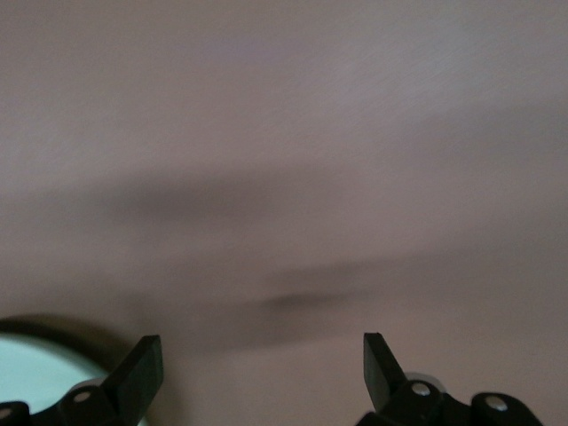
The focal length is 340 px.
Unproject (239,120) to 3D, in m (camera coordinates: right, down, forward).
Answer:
(-0.026, -0.053, 0.194)

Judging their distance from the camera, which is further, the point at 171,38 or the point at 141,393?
the point at 171,38

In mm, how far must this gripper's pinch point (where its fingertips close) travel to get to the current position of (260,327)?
58

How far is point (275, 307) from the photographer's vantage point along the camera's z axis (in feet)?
0.712

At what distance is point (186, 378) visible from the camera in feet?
0.750

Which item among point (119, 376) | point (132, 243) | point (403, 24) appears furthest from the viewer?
point (132, 243)

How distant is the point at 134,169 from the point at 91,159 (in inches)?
1.00

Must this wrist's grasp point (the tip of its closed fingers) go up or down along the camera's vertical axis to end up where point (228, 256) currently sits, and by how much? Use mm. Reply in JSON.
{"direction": "up", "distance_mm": 34}

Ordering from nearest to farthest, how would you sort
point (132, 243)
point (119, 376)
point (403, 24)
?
1. point (119, 376)
2. point (403, 24)
3. point (132, 243)

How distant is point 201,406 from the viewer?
0.765 feet

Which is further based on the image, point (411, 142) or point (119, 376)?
point (411, 142)

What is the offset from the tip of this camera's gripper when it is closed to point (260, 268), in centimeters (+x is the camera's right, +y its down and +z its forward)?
(-0.5, -2.7, 4.8)

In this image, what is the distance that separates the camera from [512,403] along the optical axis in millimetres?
93

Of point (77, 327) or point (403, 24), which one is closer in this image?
point (403, 24)

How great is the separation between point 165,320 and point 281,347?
7.7 centimetres

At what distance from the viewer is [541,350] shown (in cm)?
22.2

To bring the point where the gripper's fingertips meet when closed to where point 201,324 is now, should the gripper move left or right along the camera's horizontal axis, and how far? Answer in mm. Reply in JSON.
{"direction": "left", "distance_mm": 43}

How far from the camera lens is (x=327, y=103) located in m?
0.192

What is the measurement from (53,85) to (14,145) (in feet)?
0.140

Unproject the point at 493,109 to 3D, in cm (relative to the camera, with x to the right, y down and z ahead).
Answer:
(11.6, -5.9, 19.1)

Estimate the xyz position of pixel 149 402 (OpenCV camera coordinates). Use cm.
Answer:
(-5.4, 7.4, 13.4)

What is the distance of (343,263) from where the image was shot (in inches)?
8.30

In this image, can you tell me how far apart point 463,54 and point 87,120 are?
0.213 metres

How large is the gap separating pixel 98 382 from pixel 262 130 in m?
0.141

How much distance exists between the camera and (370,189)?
0.201 metres

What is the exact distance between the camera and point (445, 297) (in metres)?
0.215

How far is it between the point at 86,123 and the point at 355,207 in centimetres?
16.3
